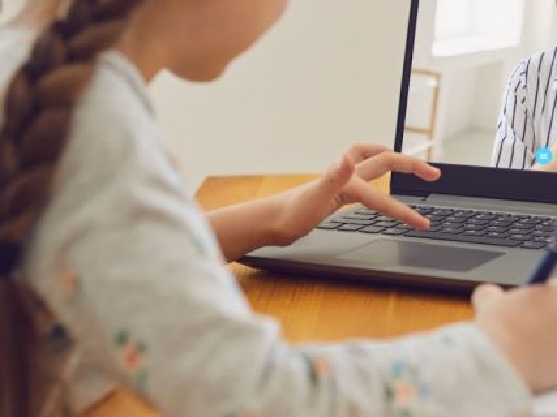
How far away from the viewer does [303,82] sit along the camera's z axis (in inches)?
96.3

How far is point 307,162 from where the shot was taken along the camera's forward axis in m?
2.47

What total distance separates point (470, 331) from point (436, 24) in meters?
0.62

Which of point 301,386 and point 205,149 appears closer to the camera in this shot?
point 301,386

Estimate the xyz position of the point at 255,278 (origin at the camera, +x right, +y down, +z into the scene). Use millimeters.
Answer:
(-18, 55, 1089)

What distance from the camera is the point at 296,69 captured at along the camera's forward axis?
244 cm

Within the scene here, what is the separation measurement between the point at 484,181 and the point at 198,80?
16.8 inches

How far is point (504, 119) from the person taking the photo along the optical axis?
48.2 inches

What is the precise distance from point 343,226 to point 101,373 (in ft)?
1.33

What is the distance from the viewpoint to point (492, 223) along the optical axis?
3.71ft

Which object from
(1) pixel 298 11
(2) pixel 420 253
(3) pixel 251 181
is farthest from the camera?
(1) pixel 298 11

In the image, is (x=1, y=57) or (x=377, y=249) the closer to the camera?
(x=1, y=57)

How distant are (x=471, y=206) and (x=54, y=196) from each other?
0.63m

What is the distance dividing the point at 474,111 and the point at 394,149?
0.08 m

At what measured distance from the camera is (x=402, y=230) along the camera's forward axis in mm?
1134

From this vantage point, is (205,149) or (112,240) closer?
(112,240)

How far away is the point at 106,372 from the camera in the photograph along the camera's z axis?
67 cm

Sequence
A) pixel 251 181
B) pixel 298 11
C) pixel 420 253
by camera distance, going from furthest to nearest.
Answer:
1. pixel 298 11
2. pixel 251 181
3. pixel 420 253

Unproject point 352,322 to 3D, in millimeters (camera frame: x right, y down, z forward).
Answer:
(51, 77, 934)

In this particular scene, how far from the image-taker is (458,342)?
2.36 feet

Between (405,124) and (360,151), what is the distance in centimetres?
9

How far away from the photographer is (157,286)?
0.64 metres

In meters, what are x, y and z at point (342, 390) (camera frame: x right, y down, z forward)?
(0.03, 0.09, 0.66)
